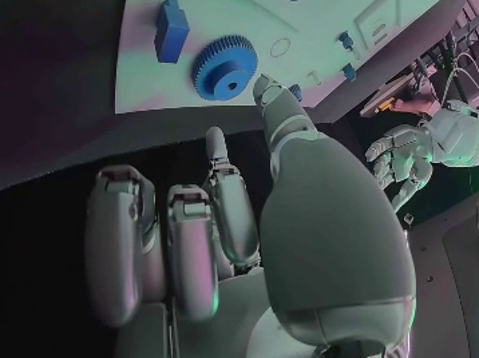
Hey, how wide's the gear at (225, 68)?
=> 2.2 in
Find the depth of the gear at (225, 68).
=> 5.3 in
